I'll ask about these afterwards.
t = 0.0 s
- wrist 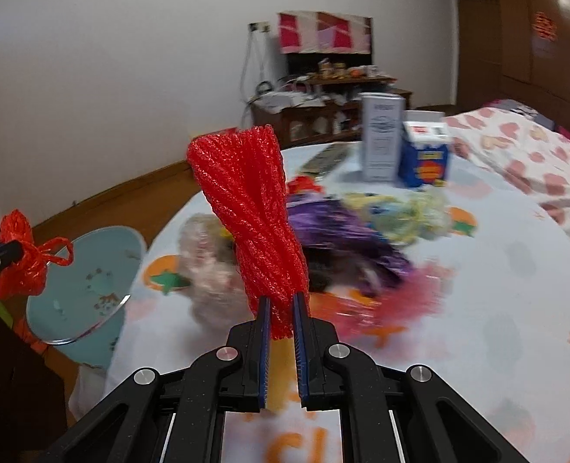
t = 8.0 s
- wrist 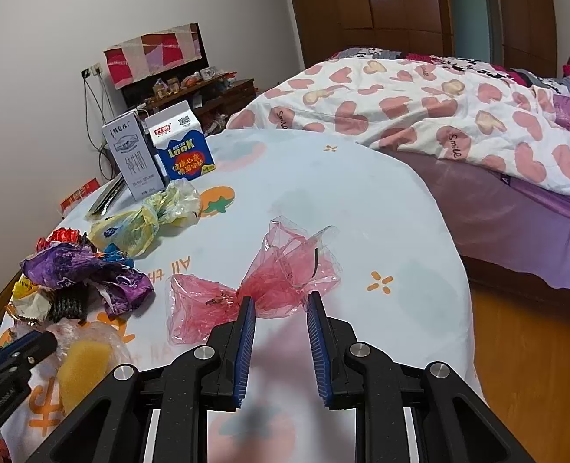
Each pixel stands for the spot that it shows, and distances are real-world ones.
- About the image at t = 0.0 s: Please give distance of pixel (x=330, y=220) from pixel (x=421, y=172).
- Roughly 22.6 cm in a straight line.
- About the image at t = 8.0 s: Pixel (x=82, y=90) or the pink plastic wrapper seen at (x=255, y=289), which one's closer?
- Closer: the pink plastic wrapper seen at (x=255, y=289)
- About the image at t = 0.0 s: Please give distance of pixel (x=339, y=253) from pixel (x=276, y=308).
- Around 14.6 cm, point to point.
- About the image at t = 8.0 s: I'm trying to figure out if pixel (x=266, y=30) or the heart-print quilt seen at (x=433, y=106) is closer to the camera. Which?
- Pretty sure it's the heart-print quilt seen at (x=433, y=106).
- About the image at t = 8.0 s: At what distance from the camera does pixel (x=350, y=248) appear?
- Maybe 21.3 cm.
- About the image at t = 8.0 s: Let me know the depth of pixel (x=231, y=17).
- It's 230.3 cm away.
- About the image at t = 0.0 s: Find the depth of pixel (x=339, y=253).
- Maybe 25.7 cm.
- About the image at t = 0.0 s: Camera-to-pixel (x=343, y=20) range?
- About 173.0 cm.
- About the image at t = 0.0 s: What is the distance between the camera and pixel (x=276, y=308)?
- Somewhere near 12.3 cm.
